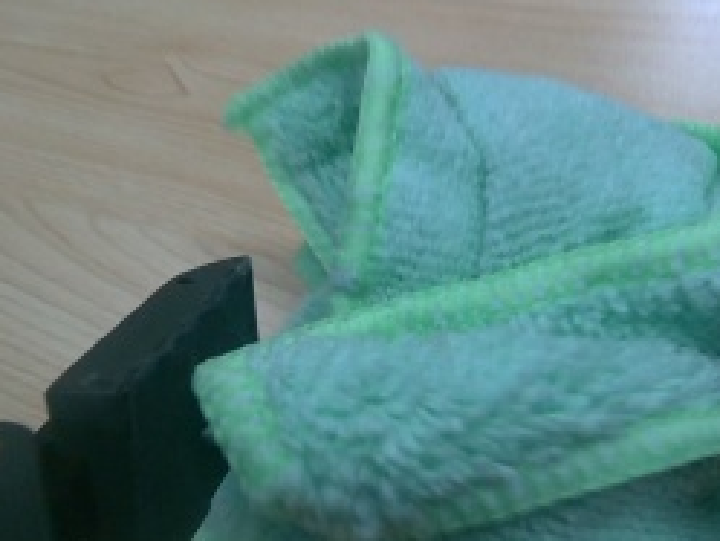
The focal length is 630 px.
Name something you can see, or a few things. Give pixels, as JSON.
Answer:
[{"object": "crumpled green cloth", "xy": [504, 267]}]

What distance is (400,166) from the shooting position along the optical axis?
0.300 feet

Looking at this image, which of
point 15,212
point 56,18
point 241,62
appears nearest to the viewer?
point 15,212

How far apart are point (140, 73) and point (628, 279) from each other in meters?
0.187

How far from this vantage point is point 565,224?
86 mm

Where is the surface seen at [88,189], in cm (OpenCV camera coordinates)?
(-7.7, -2.3, 19.2)

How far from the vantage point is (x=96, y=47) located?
227 mm

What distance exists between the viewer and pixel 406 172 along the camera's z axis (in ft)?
0.299

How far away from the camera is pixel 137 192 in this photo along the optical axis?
18.8 cm

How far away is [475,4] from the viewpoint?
210mm

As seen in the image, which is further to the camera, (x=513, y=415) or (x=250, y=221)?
(x=250, y=221)

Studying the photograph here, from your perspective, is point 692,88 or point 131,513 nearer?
point 131,513

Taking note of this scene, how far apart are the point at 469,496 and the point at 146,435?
0.116 ft

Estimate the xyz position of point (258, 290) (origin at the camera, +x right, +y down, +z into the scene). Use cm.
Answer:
(-2.5, 0.5, 16.5)

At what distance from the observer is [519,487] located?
0.070 meters

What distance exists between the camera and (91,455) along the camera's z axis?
0.067 meters

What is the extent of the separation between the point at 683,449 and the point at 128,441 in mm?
62
